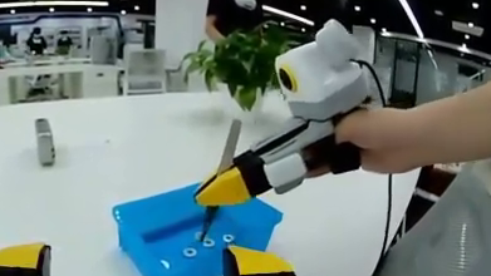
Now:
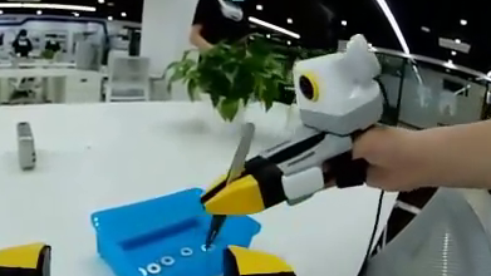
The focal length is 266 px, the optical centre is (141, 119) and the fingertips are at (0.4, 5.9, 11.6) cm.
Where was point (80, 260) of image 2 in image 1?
[102, 254]
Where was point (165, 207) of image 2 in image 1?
[185, 198]
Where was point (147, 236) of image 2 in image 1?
[169, 228]
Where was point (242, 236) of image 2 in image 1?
[264, 225]
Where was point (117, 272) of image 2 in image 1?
[139, 266]
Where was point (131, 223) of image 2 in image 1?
[151, 216]
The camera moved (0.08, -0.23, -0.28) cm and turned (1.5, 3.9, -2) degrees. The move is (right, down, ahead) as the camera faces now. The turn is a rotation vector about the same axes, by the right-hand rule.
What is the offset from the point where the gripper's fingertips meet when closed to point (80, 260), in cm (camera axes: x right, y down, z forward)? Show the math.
In image 1: (102, 254)
Lens distortion: too large to triangulate
Depth ≈ 27.2 cm
Right of the camera ≈ -7.0 cm
Down from the camera ≈ 16.3 cm
From the fingertips = (right, down, depth) - fingertips = (-7.0, 16.3, 27.2) - (0.4, 5.9, 11.6) = (-7.4, 10.4, 15.6) cm
Between the fingers? no
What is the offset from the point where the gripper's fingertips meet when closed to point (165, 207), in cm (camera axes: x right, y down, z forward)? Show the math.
In image 1: (185, 198)
Lens distortion: small
Corrected for the turn = (185, 198) rotated by (-1.5, -3.9, 2) degrees = (164, 206)
Shift in x = 164 - 165 = -1 px, too small to triangulate
Depth ≈ 33.4 cm
Right of the camera ≈ 3.2 cm
Down from the camera ≈ 11.6 cm
From the fingertips = (right, down, depth) - fingertips = (3.2, 11.6, 33.4) - (0.4, 5.9, 11.6) = (2.8, 5.7, 21.8) cm
Between the fingers? no
